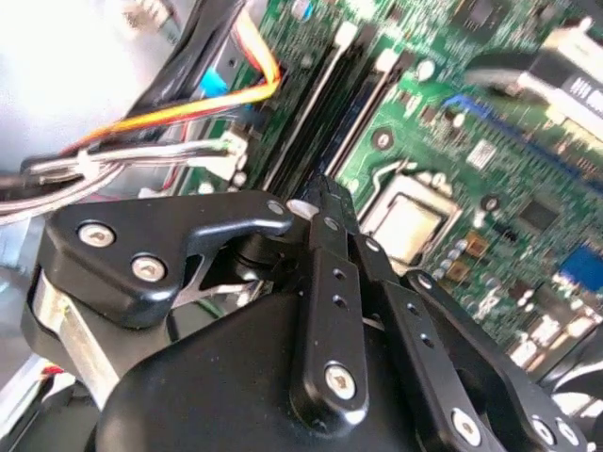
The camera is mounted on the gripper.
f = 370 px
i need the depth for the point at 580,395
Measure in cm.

Looks like 18.7 cm.

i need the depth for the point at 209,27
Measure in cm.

Looks like 11.8 cm.

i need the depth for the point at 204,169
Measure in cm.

Looks like 19.6 cm.

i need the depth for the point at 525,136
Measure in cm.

Looks like 17.2 cm.

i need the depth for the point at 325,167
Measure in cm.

Looks like 18.9 cm.

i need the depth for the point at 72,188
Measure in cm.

Looks like 14.3 cm.

